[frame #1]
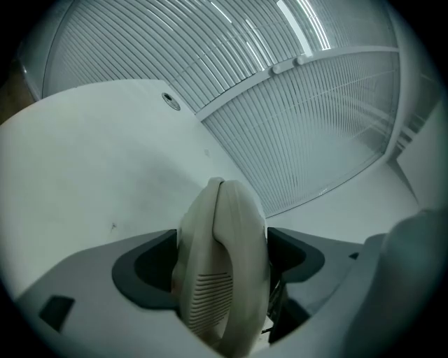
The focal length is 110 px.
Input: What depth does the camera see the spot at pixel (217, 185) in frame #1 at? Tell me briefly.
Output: Roughly 10.9 centimetres.
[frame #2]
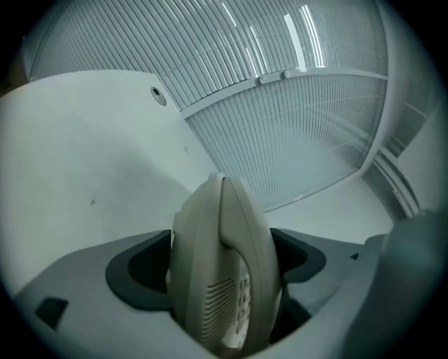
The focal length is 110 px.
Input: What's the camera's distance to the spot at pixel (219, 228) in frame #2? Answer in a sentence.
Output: It's 6.9 centimetres away.
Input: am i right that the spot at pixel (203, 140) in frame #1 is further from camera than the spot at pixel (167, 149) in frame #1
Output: yes
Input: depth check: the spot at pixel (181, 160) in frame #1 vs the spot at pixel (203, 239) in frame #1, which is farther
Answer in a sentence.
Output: The spot at pixel (181, 160) in frame #1 is more distant.
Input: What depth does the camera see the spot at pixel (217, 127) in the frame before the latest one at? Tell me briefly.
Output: Somewhere near 40.6 centimetres.
